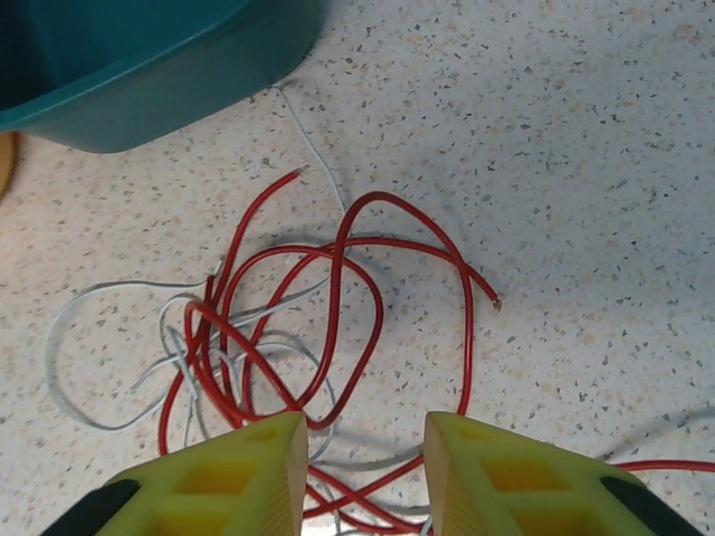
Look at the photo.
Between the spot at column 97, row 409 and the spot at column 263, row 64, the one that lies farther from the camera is the spot at column 97, row 409.
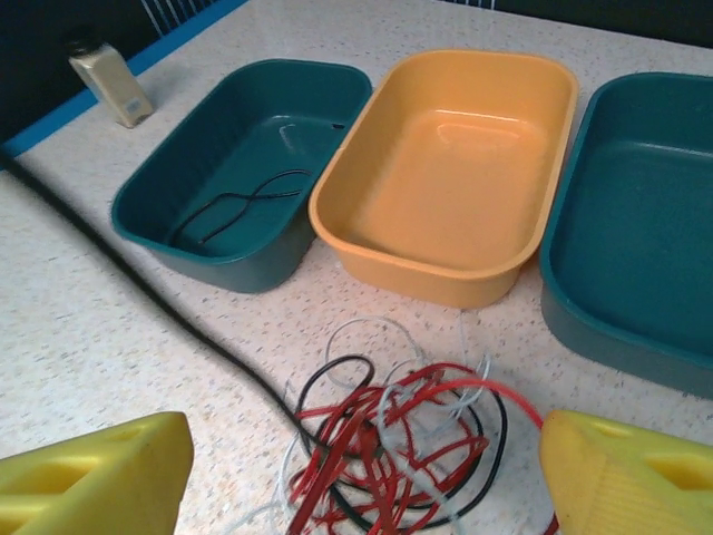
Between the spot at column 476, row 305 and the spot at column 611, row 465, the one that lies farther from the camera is the spot at column 476, row 305.
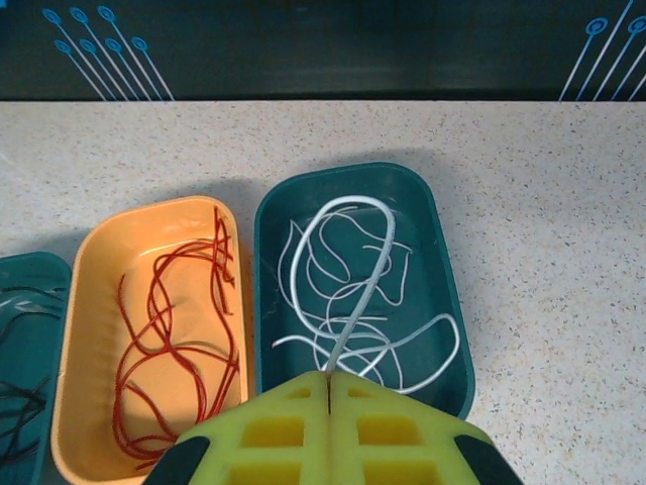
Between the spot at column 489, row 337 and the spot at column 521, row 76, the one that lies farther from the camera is the spot at column 521, row 76.
